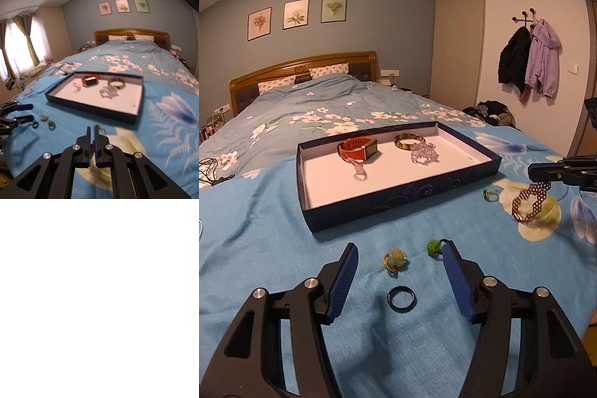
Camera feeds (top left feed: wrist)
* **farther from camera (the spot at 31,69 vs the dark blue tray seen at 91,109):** The spot at 31,69.
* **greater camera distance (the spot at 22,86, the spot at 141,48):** The spot at 22,86.
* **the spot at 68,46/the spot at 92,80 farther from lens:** The spot at 68,46.
